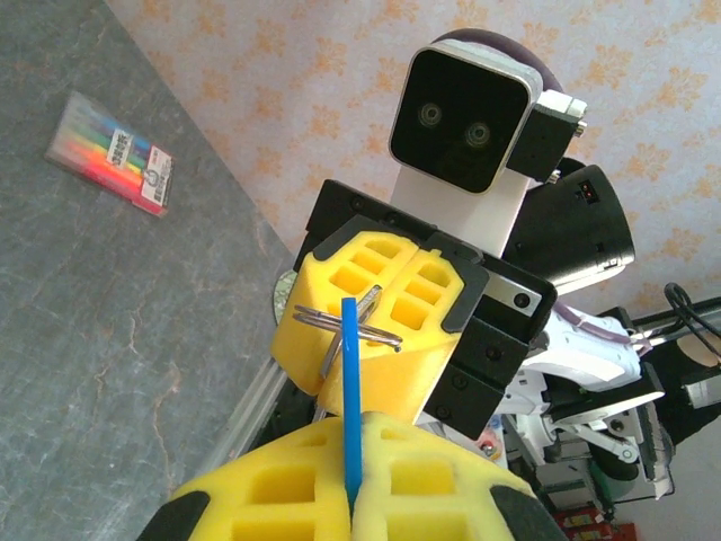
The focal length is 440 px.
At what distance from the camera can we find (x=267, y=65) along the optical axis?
0.670 m

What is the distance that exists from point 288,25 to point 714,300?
2.444ft

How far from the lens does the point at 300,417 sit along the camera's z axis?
55.0cm

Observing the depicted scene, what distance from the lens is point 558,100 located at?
146 mm

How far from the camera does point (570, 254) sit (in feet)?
0.728

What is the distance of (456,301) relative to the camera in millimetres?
132

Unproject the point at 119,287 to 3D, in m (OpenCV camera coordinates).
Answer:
(-0.250, 0.017, 0.469)

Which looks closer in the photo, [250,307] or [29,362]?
[29,362]

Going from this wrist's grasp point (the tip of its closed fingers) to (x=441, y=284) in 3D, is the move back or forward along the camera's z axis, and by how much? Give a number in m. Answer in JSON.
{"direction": "forward", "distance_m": 0.050}

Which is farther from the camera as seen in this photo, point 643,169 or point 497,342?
point 643,169

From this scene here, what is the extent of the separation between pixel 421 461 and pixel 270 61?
2.304ft

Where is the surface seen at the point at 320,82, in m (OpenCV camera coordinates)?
(-0.052, -0.284, 0.664)

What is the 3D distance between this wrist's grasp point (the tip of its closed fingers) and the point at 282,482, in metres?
0.025

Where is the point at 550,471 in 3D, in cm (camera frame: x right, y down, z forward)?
(155.1, 158.9, 349.0)

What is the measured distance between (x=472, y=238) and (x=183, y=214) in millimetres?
496

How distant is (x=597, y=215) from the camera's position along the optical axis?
0.710ft

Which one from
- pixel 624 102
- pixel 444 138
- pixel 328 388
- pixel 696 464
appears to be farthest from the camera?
pixel 696 464

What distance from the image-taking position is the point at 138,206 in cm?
52.7

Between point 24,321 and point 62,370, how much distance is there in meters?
0.053

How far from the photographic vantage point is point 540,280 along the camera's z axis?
0.173 meters

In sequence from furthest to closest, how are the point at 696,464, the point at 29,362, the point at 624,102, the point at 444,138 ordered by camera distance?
the point at 696,464, the point at 624,102, the point at 29,362, the point at 444,138

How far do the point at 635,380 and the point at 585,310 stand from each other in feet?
1.125

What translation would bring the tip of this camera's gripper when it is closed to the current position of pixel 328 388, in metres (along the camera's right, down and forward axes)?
(-0.008, -0.007, 0.012)

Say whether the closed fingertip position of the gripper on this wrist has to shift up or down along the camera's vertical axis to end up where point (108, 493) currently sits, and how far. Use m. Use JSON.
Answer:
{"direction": "down", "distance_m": 0.159}

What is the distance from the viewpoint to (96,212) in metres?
0.481

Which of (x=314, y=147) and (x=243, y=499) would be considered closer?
(x=243, y=499)

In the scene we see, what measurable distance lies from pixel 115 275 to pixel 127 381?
114mm
